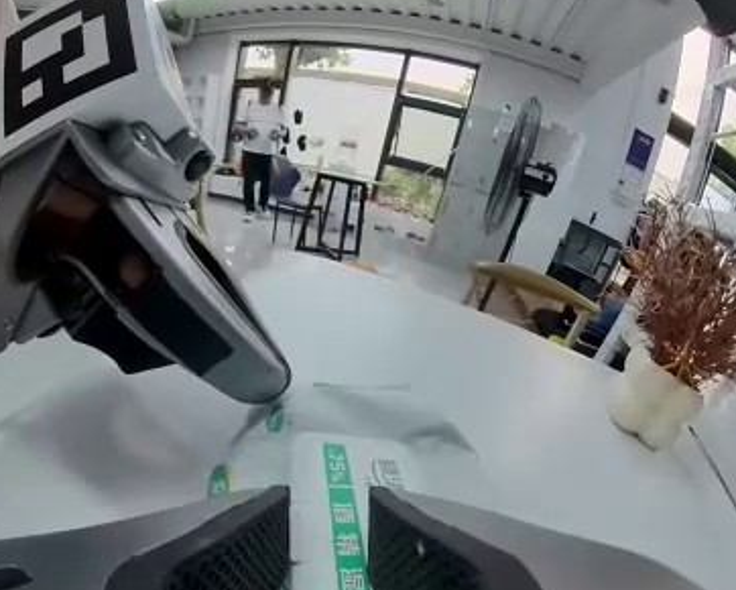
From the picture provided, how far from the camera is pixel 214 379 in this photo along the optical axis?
11.2 cm

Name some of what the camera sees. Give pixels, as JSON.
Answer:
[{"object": "potted dried plant", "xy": [669, 371]}]

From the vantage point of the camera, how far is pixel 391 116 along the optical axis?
385.9cm

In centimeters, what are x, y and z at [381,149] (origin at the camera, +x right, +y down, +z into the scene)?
(20.2, -194.6, 402.4)

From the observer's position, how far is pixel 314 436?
13.0 cm

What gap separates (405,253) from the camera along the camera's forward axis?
367.9cm

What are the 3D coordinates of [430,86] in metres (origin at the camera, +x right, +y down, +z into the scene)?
(0.828, -2.658, 3.635)

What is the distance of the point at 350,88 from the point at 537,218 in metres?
2.888

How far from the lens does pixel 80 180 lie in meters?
0.074

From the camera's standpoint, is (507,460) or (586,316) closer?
(507,460)

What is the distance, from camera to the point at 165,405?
161 millimetres

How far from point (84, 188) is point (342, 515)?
0.149 meters

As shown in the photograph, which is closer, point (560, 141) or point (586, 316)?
point (586, 316)

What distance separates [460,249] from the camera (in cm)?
363.4

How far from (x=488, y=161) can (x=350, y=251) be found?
1866 millimetres

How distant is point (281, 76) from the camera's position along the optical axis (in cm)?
399.7

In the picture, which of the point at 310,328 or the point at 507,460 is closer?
the point at 507,460

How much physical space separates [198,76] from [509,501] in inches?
224.08
